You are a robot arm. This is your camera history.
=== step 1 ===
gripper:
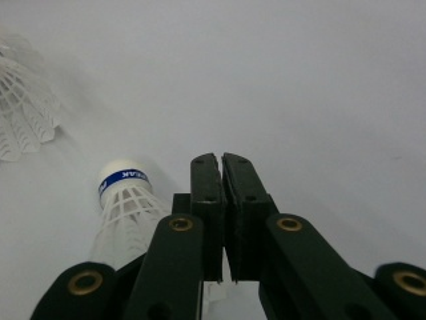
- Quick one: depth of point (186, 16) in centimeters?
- 23.3 cm
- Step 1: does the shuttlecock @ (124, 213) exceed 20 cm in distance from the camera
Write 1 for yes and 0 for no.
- 0
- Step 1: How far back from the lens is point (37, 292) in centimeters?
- 13.0 cm
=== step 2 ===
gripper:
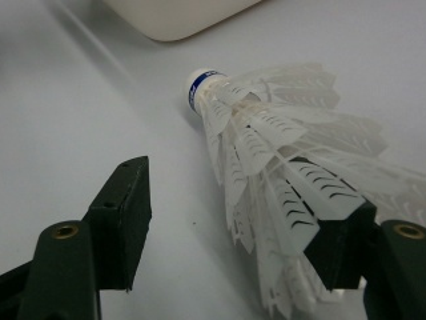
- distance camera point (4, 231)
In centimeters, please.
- 13.9 cm
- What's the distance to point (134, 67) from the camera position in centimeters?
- 21.1 cm
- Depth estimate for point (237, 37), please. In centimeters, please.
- 22.1 cm
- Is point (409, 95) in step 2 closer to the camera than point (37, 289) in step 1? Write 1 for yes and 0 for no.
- 0
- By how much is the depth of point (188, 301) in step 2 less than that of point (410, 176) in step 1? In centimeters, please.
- 5.9 cm
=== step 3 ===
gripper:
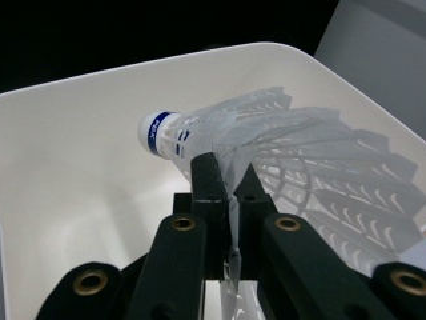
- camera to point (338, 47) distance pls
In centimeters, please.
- 142.5 cm
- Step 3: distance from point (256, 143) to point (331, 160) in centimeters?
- 4.0 cm
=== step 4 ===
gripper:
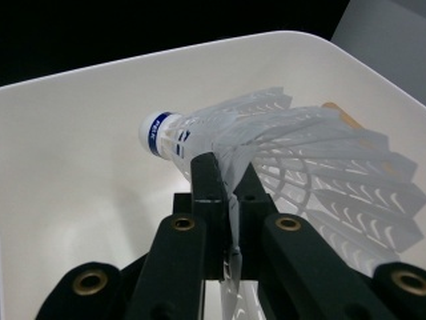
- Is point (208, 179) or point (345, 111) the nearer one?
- Point (208, 179)
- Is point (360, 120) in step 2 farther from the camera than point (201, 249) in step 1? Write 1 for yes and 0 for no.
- 1
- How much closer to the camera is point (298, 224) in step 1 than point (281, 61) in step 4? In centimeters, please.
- 17.1 cm
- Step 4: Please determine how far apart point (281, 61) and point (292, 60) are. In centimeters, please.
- 0.9 cm
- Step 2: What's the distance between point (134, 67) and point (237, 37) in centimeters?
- 8.0 cm
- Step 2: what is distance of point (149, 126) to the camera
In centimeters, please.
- 17.4 cm
